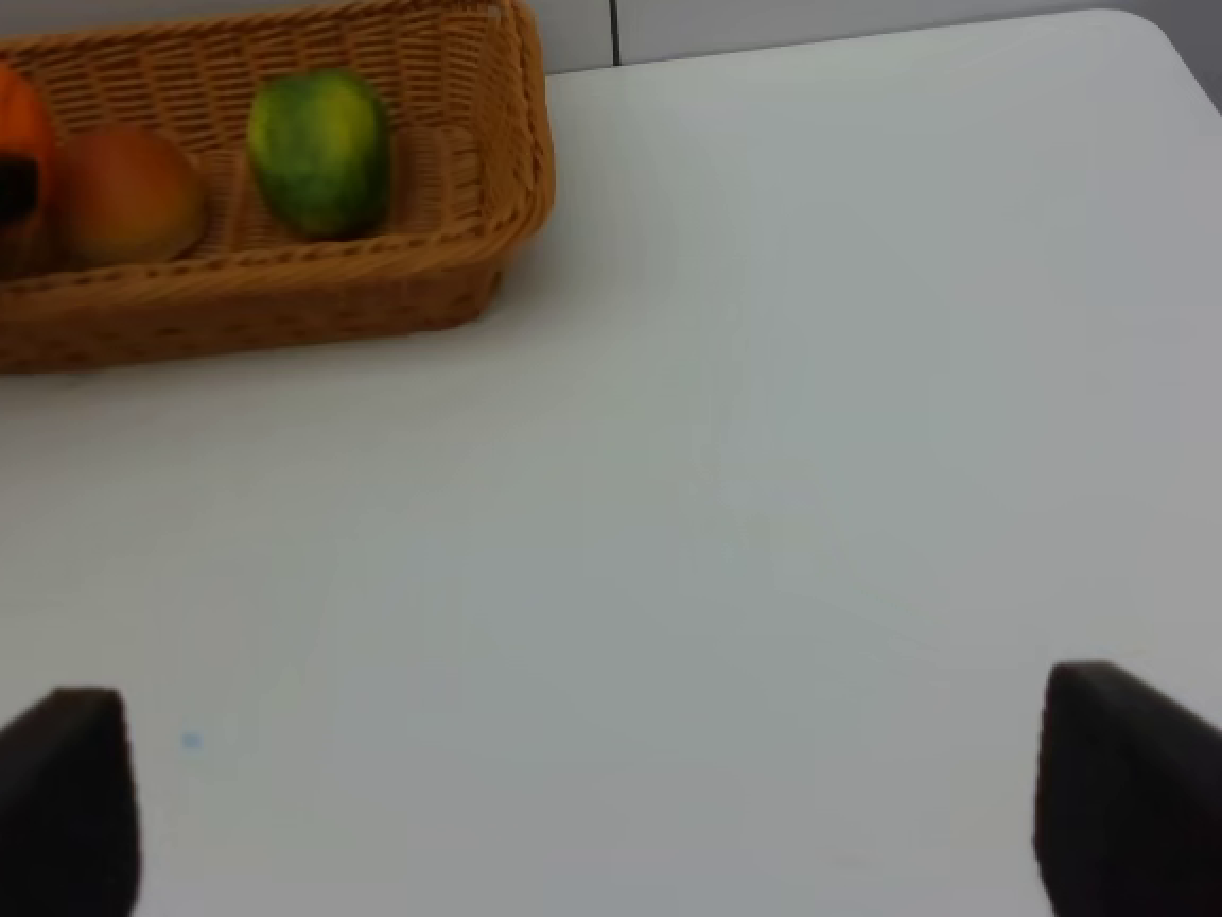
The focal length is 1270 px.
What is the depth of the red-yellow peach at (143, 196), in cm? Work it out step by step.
Real size ≈ 5.9 cm
Edge pixels: (64, 196), (204, 196)
Size in the image = 204 − 64 = 140 px
Distance = focal length × real size ÷ size in the image = 1270 × 5.9 ÷ 140 = 53.5 cm
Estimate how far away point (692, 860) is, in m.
0.380
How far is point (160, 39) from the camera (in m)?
0.610
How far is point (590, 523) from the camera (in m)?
0.472
